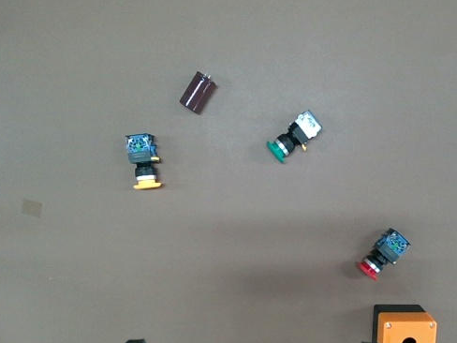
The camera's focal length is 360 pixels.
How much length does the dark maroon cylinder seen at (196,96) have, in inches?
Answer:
I'd put the dark maroon cylinder seen at (196,96) at 2.1 inches.
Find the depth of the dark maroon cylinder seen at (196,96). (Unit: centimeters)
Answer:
51.1 centimeters from the camera.
